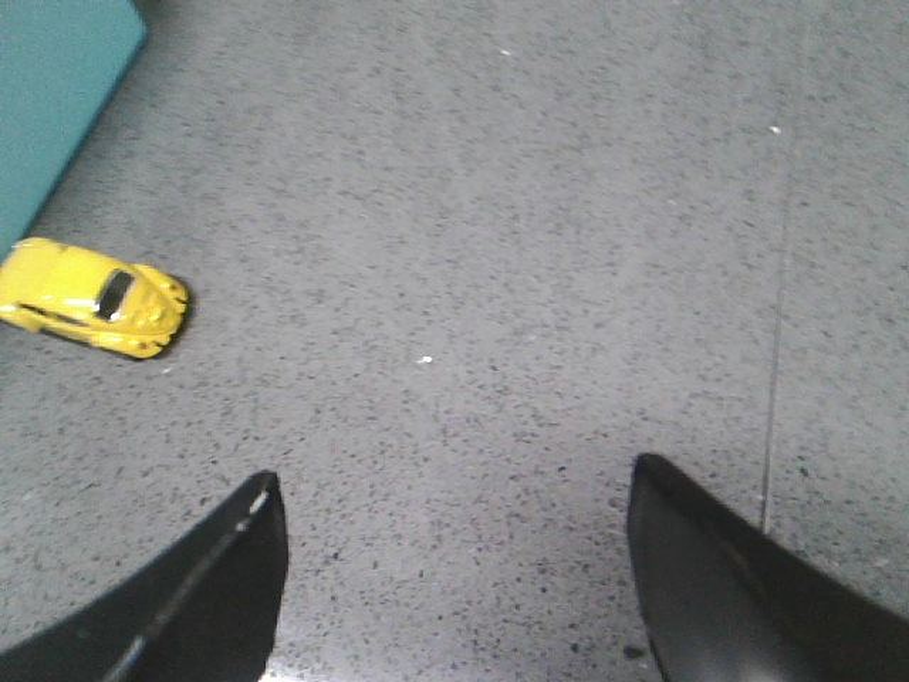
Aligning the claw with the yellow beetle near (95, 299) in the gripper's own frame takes 6.8 inches to the left and 1.4 inches down.
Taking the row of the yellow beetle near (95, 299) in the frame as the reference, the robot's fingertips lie below it.
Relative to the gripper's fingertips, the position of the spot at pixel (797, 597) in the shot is lower.
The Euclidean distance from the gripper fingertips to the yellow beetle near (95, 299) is 10.9 inches.
